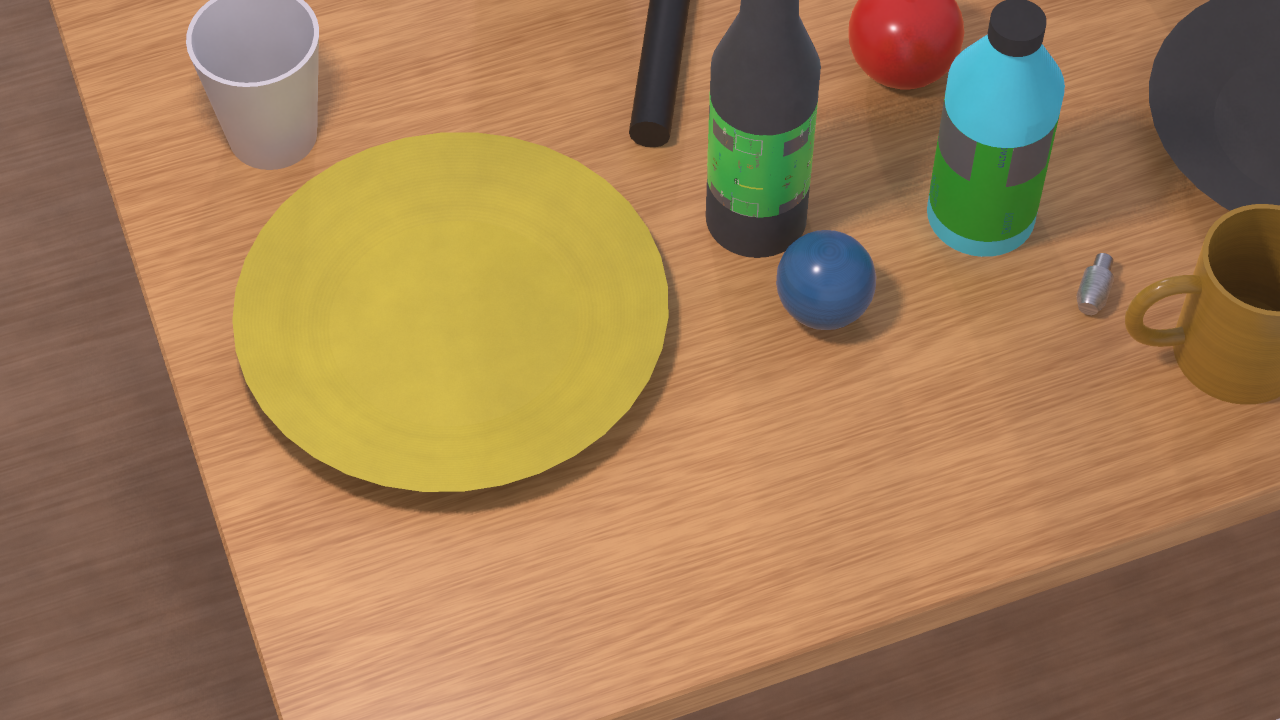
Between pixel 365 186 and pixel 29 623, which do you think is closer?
pixel 365 186

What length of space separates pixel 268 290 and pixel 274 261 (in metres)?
0.020

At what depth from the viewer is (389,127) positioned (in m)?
1.485

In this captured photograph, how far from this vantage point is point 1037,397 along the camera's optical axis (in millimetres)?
1378

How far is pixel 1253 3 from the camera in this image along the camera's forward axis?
1512 millimetres

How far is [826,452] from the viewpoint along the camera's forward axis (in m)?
1.359

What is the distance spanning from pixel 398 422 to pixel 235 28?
264mm

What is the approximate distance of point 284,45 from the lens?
1.454m

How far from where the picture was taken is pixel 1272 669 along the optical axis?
2052mm

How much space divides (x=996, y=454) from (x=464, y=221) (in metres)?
0.340

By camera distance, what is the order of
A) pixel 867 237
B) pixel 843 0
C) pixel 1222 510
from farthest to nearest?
pixel 843 0 > pixel 867 237 > pixel 1222 510

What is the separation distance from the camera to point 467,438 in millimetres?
1355

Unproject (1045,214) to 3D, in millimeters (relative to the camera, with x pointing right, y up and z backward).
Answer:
(240, 86, -1448)

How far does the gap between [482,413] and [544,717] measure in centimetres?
18.8

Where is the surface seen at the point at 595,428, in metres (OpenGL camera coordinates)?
(-0.024, -0.038, -1.344)

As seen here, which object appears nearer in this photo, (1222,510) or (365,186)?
(1222,510)

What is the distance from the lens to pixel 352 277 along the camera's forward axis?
141.9 cm
